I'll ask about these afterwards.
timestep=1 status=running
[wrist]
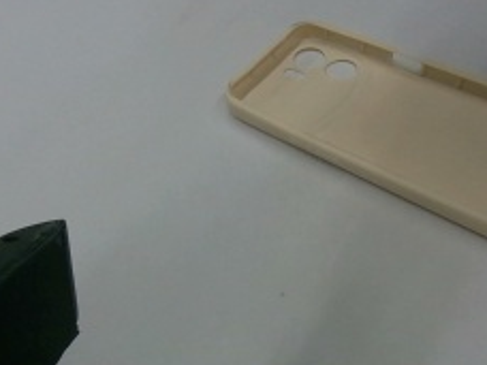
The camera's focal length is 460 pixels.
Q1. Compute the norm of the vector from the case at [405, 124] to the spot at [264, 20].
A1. My estimate is 12.5 centimeters.

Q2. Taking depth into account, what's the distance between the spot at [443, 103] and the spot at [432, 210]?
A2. I'd say 6.9 centimeters.

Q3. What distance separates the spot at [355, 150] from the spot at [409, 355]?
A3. I get 9.8 centimeters.

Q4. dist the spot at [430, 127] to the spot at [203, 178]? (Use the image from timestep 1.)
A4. roughly 11.4 centimeters

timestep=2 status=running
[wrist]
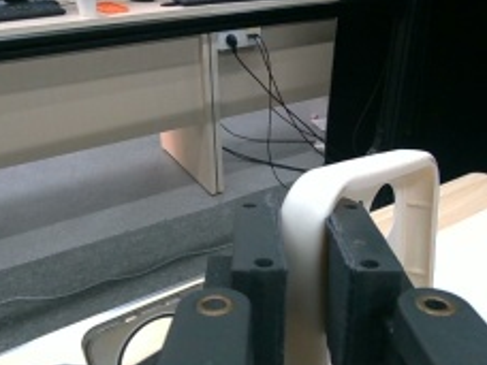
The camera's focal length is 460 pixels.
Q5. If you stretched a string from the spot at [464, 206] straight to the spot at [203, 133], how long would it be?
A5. Straight line: 131.3 centimeters.

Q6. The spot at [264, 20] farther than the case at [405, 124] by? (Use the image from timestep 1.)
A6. 7.2 centimeters.

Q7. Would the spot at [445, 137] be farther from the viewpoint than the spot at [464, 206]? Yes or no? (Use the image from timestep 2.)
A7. yes

